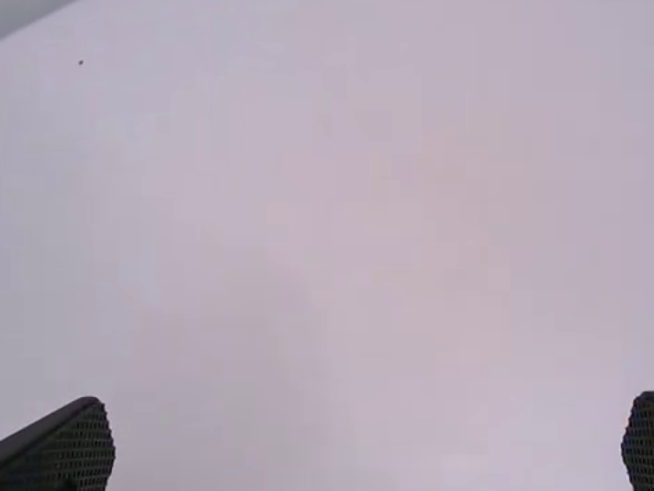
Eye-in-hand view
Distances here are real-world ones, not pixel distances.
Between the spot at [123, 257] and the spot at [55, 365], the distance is 4.9 cm.
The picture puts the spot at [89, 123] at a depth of 27.8 cm.
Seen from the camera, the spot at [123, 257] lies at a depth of 23.6 cm.
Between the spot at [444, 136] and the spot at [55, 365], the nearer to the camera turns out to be the spot at [55, 365].
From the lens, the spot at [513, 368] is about 20.0 cm away.
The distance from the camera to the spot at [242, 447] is 19.2 cm.
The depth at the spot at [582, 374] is 19.8 cm.
